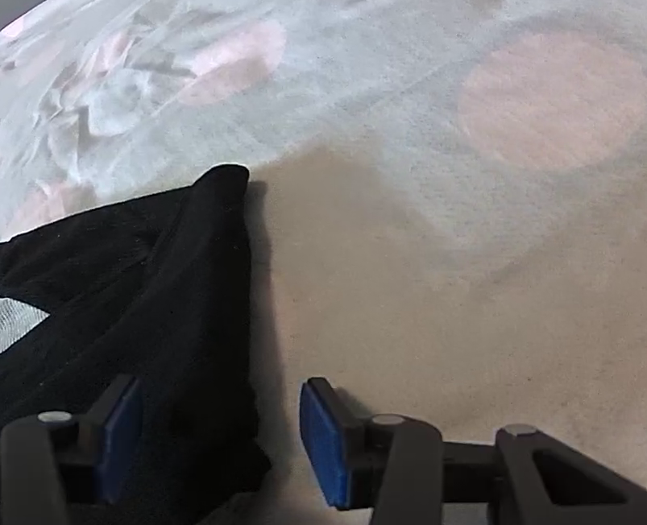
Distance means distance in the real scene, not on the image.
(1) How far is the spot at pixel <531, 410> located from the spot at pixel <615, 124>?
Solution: 9.6 centimeters
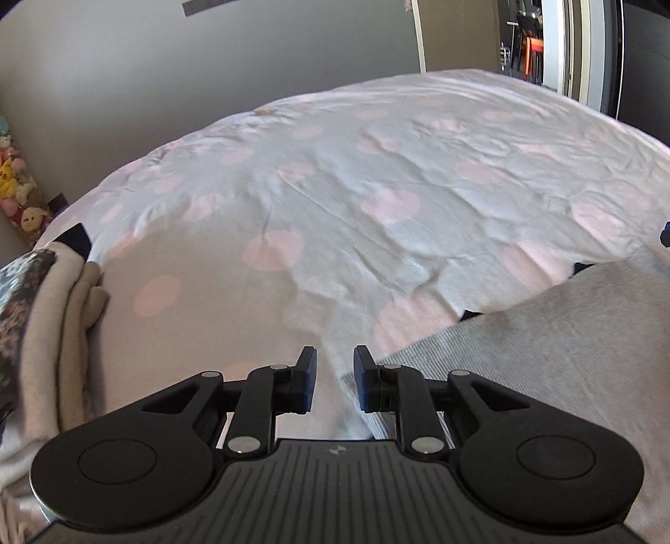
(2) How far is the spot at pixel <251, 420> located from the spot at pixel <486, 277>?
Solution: 25.5 centimeters
